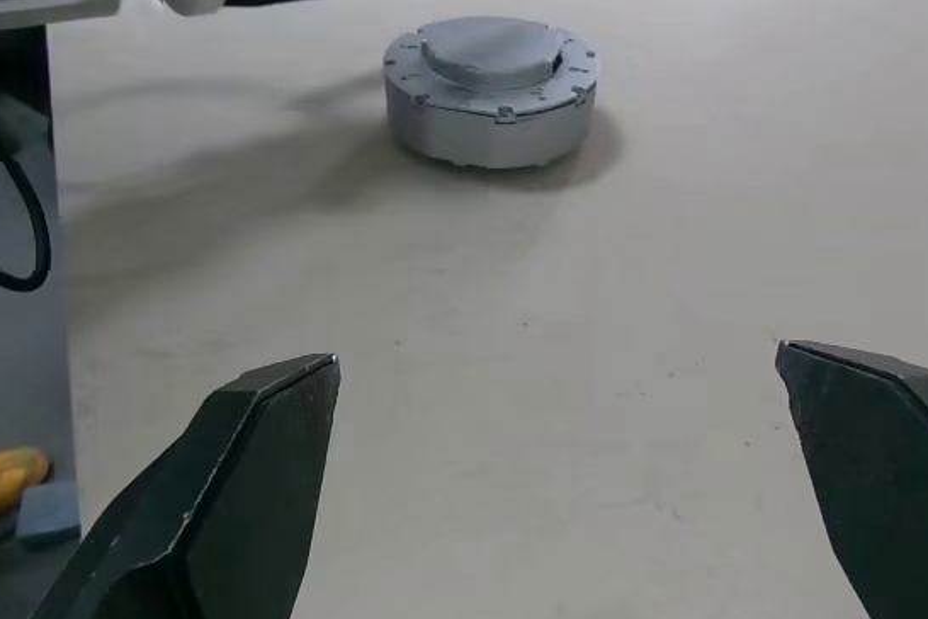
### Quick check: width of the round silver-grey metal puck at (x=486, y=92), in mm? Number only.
93

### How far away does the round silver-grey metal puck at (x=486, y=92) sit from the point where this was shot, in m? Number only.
0.292

